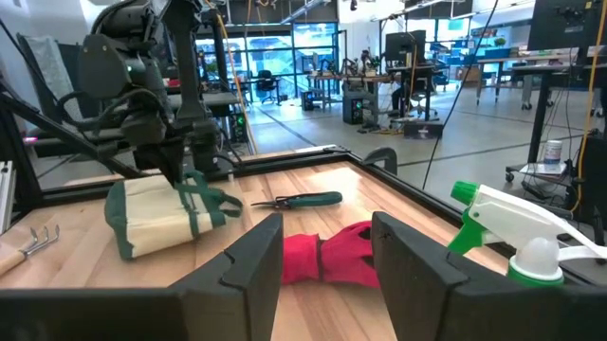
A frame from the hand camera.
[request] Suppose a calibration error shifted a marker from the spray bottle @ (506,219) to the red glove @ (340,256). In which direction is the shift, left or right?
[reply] left
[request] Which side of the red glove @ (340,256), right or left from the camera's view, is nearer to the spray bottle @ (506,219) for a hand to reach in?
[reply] right
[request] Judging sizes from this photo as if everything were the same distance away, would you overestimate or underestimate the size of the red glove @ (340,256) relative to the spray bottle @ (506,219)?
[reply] underestimate
